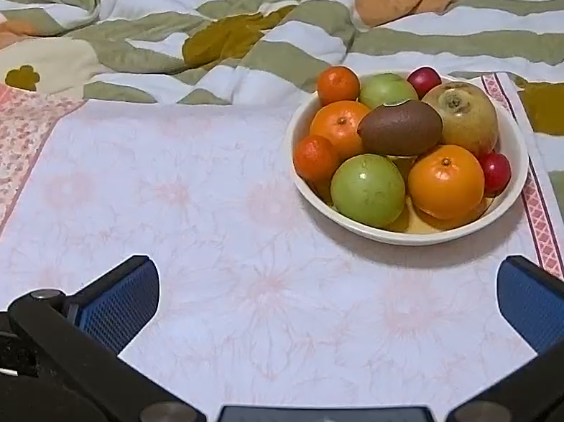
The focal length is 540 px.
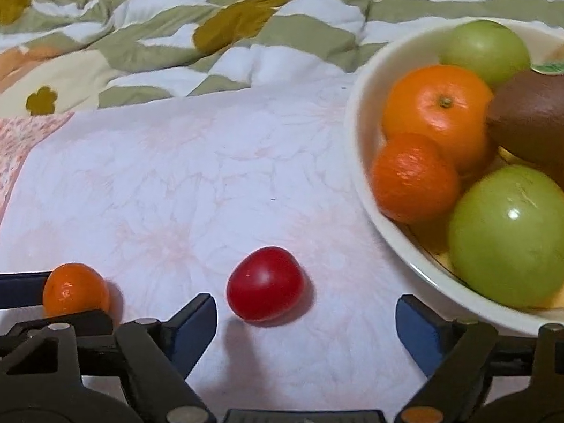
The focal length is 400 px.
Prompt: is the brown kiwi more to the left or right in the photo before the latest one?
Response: right

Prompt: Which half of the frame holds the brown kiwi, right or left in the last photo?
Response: right

